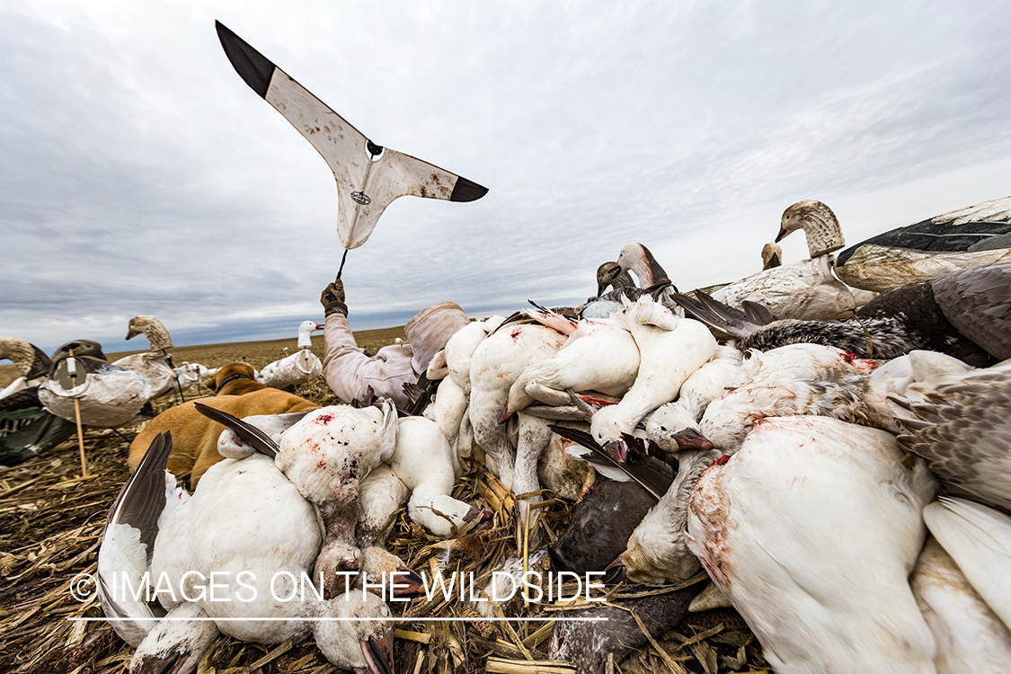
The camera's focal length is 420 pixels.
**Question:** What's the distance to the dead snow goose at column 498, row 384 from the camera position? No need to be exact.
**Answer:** approx. 1014 mm

